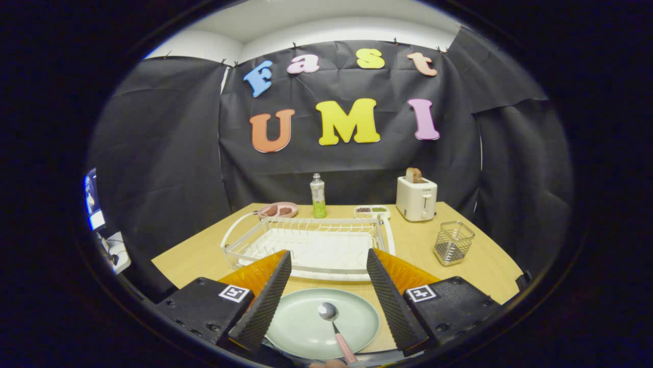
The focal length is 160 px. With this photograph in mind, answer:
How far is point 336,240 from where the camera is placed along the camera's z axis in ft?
1.583

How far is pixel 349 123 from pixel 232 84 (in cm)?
97.7

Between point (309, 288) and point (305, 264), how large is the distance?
111 millimetres

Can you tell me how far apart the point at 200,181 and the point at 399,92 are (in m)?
1.352

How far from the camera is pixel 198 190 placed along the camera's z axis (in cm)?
73.5

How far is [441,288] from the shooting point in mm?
58

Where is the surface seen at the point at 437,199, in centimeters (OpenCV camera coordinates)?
(64.8, 7.9, 84.3)

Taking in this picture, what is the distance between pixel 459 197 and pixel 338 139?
86.1 centimetres

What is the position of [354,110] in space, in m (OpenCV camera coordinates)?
(0.137, -0.517, 0.844)

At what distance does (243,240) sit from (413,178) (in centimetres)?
66.5

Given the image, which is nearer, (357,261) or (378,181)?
(357,261)

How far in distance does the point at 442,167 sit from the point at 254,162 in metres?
1.154

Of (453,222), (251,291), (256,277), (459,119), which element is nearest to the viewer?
(251,291)

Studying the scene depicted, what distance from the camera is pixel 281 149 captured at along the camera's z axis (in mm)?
933

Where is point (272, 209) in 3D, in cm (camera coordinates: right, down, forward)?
(-28.6, 11.7, 75.9)

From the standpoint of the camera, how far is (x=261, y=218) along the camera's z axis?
674 millimetres

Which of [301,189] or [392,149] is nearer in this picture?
[392,149]

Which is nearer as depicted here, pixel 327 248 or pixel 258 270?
pixel 258 270

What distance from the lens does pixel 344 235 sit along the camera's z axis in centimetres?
50.9

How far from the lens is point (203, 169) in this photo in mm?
773

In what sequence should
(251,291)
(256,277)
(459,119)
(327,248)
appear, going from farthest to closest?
1. (459,119)
2. (327,248)
3. (256,277)
4. (251,291)

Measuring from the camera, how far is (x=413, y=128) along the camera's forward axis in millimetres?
801

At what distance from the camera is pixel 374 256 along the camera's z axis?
0.414ft
